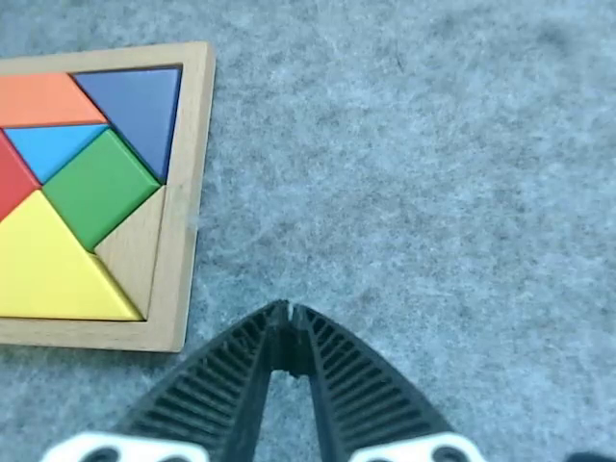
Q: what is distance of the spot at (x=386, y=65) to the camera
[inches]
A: Approximately 6.5 in
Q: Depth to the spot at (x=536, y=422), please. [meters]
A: Approximately 0.127 m
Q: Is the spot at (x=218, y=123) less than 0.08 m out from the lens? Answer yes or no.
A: No
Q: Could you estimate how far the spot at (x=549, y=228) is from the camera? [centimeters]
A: Approximately 14.1 cm
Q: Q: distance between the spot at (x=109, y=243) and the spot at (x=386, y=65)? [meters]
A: Approximately 0.122 m
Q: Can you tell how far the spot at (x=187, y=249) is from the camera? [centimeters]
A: Approximately 15.3 cm
